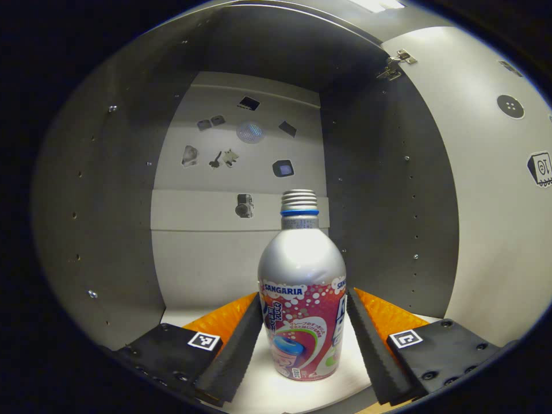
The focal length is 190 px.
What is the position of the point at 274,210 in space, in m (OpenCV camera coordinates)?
(-0.003, 0.006, 0.331)

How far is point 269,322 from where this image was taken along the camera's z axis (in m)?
0.104

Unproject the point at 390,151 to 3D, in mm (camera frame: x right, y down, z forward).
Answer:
(173, -100, 231)

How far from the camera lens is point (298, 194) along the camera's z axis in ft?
0.399

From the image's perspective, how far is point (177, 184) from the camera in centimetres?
28.2

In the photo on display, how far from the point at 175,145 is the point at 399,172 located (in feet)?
1.241

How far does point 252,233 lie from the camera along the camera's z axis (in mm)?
312

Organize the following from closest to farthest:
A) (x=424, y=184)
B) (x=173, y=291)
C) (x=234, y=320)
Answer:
(x=234, y=320)
(x=424, y=184)
(x=173, y=291)

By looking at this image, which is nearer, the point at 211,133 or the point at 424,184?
the point at 424,184

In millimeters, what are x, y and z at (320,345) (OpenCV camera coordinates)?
(26, 109, 89)

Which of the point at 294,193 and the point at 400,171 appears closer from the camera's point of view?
the point at 294,193

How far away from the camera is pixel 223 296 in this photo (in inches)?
11.00

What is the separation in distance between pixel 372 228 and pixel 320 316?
222 mm

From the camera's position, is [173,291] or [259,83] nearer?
[173,291]

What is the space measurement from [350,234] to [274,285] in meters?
0.255

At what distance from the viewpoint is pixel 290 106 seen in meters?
0.386

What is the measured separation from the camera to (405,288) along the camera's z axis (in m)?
0.191

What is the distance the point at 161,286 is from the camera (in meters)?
0.244

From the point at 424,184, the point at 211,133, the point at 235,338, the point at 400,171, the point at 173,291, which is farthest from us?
the point at 211,133

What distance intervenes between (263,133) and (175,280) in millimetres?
357

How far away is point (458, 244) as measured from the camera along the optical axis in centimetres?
12.7

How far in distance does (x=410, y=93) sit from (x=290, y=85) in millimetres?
328

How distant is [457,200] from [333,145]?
289 millimetres
